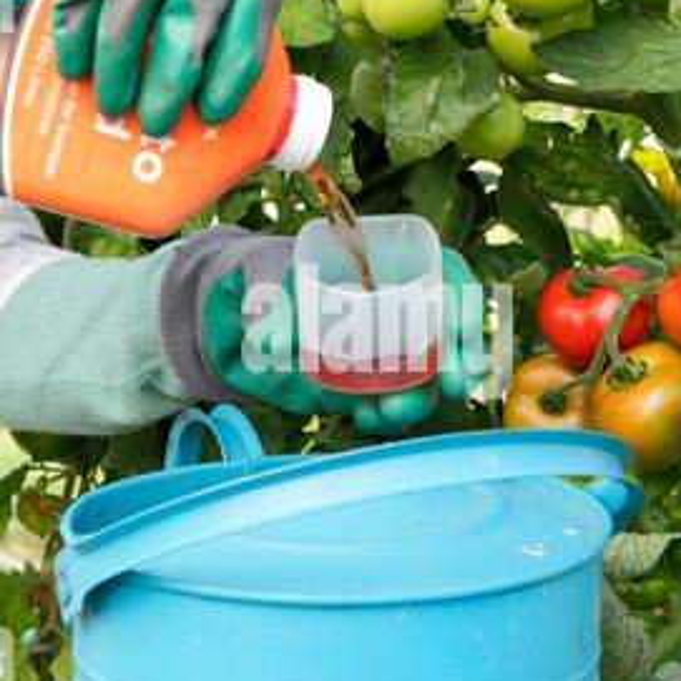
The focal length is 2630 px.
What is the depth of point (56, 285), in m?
1.39
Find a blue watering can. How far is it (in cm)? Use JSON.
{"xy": [360, 674], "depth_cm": 114.8}
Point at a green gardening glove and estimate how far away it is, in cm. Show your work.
Location: (297, 393)
Edge pixels: (207, 345), (483, 365)
Span in pixels = √((483 - 207)² + (365 - 345)²) = 277 px
True span ≈ 14.1 cm
Depth = focal length × true span / span in pixels = 2630 × 14.1 / 277 = 133.9 cm
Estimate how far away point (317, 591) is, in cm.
115.0
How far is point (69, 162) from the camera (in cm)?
122.4
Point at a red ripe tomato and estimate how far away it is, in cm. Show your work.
Location: (589, 317)
Edge pixels: (541, 322), (652, 310)
Span in pixels = √((652 - 541)² + (322 - 310)²) = 112 px
True span ≈ 6.0 cm
Depth = focal length × true span / span in pixels = 2630 × 6.0 / 112 = 140.9 cm
